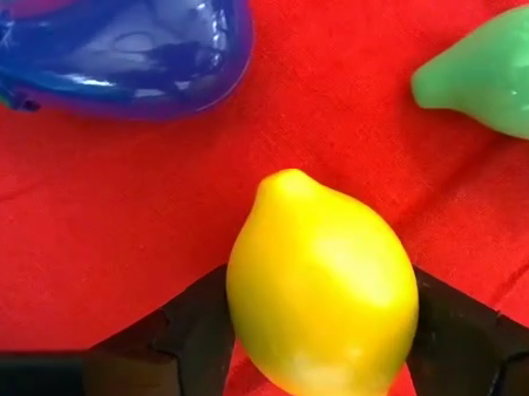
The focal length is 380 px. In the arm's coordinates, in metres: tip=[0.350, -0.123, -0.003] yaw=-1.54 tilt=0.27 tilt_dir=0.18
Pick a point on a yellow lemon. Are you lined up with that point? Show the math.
Yellow lemon: at (321, 298)
Going straight down, the gripper lands at: (317, 281)
Error right in the picture ≈ -0.001 m
Error up in the picture ≈ 0.005 m, ignoring height (the point only appears below the landing spot because of the viewpoint)
Picture right, in the arm's axes = (cos(yaw), sin(yaw)) = (cos(-1.54), sin(-1.54)) = (0.031, -1.000)
Picture up, in the arm's axes = (-sin(yaw), cos(yaw)) = (1.000, 0.031)
Move = error right × picture right + error up × picture up = -0.001 × (0.031, -1.000) + 0.005 × (1.000, 0.031) = (0.005, 0.001) m
Goal = tip + move = (0.350, -0.123) + (0.005, 0.001) = (0.355, -0.122) m
Length of the move = √(0.005² + 0.001²) = 0.005 m
Lined up (within 0.02 m)? 0.005 < 0.02, so yes
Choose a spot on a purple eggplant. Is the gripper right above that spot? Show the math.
Purple eggplant: at (110, 53)
Going straight down, the gripper lands at: (317, 281)
Error right in the picture ≈ -0.044 m
Error up in the picture ≈ 0.054 m
Picture right, in the arm's axes = (cos(yaw), sin(yaw)) = (cos(-1.54), sin(-1.54)) = (0.031, -1.000)
Picture up, in the arm's axes = (-sin(yaw), cos(yaw)) = (1.000, 0.031)
Move = error right × picture right + error up × picture up = -0.044 × (0.031, -1.000) + 0.054 × (1.000, 0.031) = (0.053, 0.046) m
Goal = tip + move = (0.350, -0.123) + (0.053, 0.046) = (0.403, -0.077) m
Length of the move = √(0.053² + 0.046²) = 0.070 m
Lined up (within 0.02 m)? 0.070 ≥ 0.02, so no
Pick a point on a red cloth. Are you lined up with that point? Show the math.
Red cloth: at (80, 223)
Going straight down, the gripper lands at: (317, 281)
Error right in the picture ≈ -0.067 m
Error up in the picture ≈ 0.017 m
Picture right, in the arm's axes = (cos(yaw), sin(yaw)) = (cos(-1.54), sin(-1.54)) = (0.031, -1.000)
Picture up, in the arm's axes = (-sin(yaw), cos(yaw)) = (1.000, 0.031)
Move = error right × picture right + error up × picture up = -0.067 × (0.031, -1.000) + 0.017 × (1.000, 0.031) = (0.015, 0.068) m
Goal = tip + move = (0.350, -0.123) + (0.015, 0.068) = (0.365, -0.055) m
Length of the move = √(0.015² + 0.068²) = 0.070 m
Lined up (within 0.02 m)? 0.070 ≥ 0.02, so no
